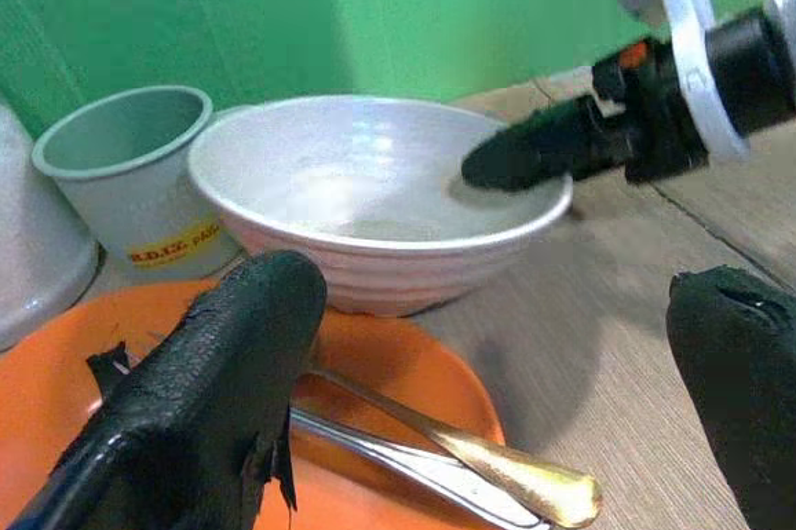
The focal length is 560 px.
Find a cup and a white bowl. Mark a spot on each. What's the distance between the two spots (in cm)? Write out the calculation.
Cup: pixel (124, 201), depth ≈ 25.5 cm
White bowl: pixel (347, 181), depth ≈ 31.1 cm
Difference in the image plane ≈ 9.4 cm
Depth difference = 31.1 - 25.5 = 5.6 cm
Distance = sqrt(difference in the image plane^2 + depth difference^2) = sqrt(9.4^2 + 5.6^2) = 10.9 cm
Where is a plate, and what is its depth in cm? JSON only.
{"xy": [362, 516], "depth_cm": 20.8}
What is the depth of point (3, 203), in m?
0.261
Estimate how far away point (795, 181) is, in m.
0.324
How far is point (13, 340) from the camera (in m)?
0.276
